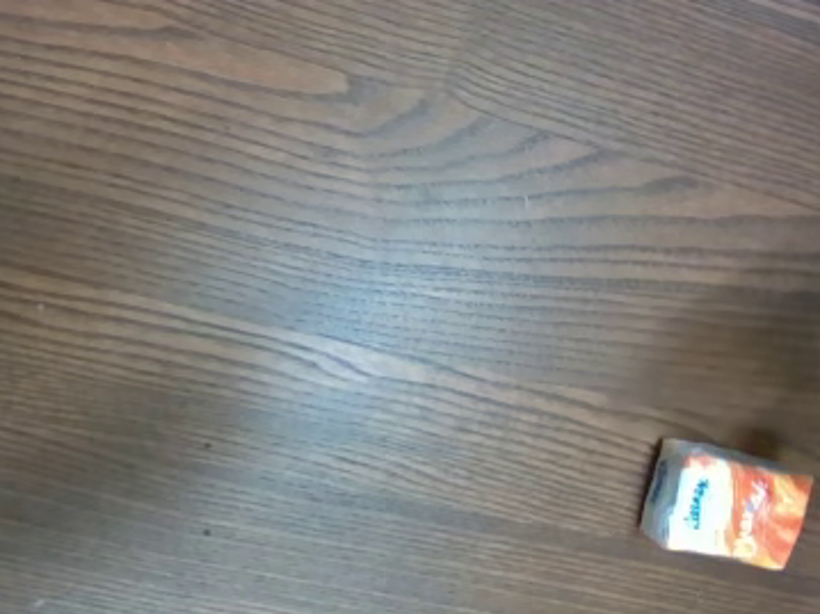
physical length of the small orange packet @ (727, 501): 0.079 metres
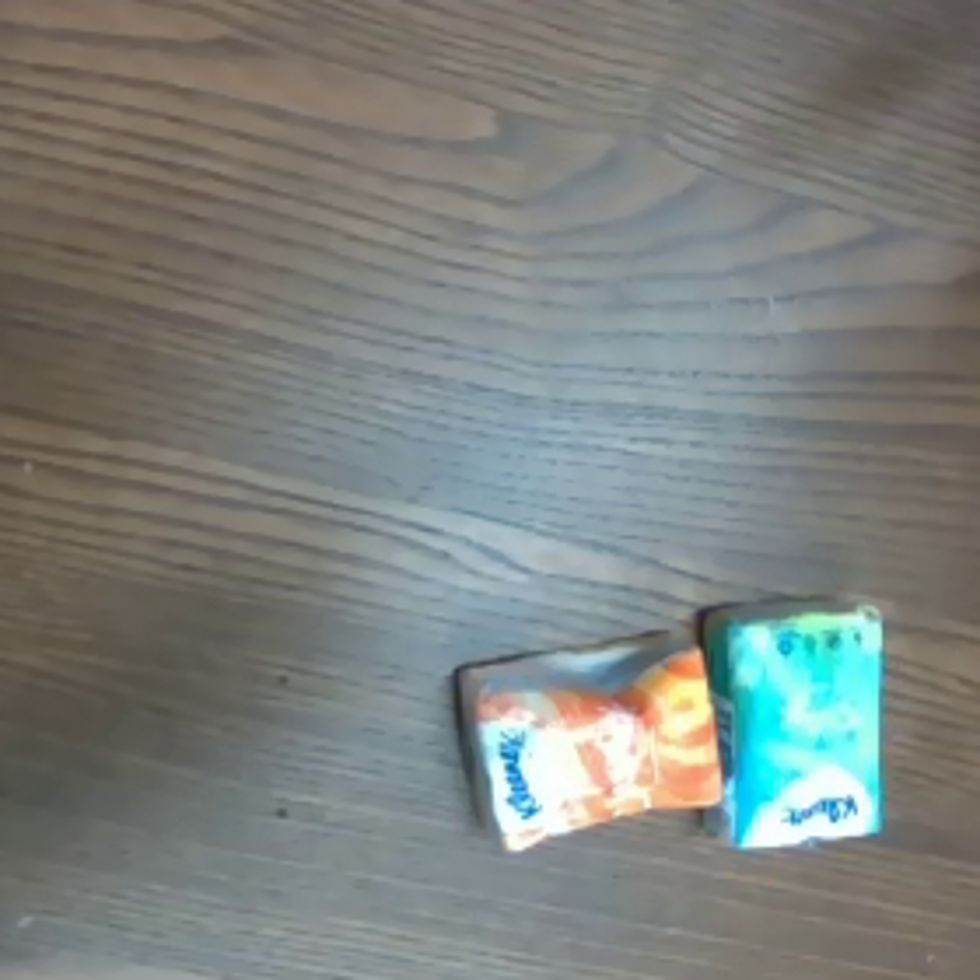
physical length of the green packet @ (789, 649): 0.076 metres
